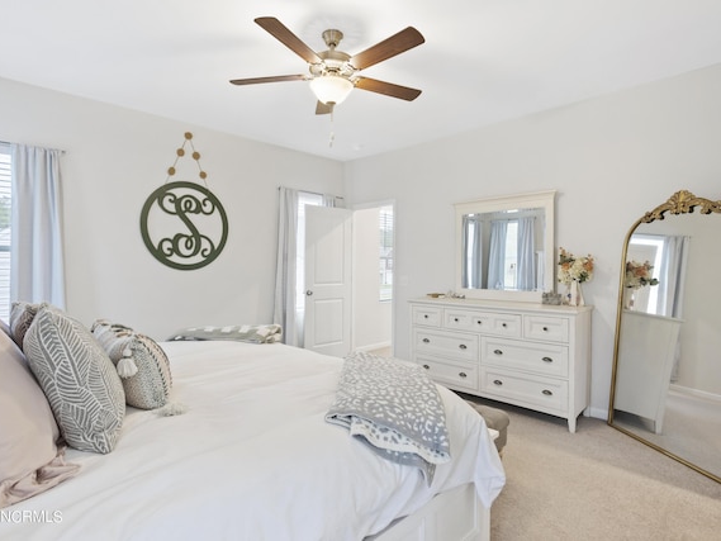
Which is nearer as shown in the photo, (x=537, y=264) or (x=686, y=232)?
(x=686, y=232)

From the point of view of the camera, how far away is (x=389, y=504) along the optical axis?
127 cm

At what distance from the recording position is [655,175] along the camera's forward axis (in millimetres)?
3079

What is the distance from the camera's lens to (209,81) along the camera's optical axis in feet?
10.0

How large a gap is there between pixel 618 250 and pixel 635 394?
1110mm

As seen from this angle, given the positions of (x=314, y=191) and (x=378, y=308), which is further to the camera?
(x=378, y=308)

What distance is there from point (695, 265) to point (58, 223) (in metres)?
4.65

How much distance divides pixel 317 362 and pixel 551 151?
288 cm

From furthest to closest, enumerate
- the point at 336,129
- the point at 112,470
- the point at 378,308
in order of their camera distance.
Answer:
the point at 378,308 > the point at 336,129 > the point at 112,470

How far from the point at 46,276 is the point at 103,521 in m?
3.02

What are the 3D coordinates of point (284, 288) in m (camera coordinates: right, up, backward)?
(-0.89, -0.21, -4.69)

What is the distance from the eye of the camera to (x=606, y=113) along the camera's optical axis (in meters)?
3.29

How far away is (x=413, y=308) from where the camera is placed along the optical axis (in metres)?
4.06

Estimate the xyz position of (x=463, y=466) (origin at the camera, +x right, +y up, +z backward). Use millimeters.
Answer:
(395, -757, -1563)

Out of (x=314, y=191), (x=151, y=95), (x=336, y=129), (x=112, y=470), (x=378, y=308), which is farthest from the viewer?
(x=378, y=308)

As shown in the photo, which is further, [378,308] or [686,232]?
[378,308]

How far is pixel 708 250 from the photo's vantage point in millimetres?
2657

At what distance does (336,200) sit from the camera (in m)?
5.30

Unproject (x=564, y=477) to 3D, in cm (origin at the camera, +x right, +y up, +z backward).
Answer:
(123, -124, -244)

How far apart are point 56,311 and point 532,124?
381 centimetres

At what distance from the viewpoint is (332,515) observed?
3.59 feet

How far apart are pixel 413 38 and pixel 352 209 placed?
11.4 feet

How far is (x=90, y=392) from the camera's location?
1153 mm
